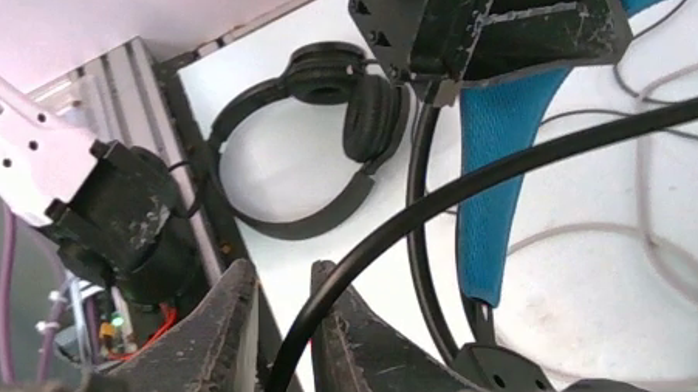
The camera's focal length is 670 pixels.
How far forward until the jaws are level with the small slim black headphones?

Approximately 336 millimetres.

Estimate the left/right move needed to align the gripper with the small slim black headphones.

Right: 35 millimetres.

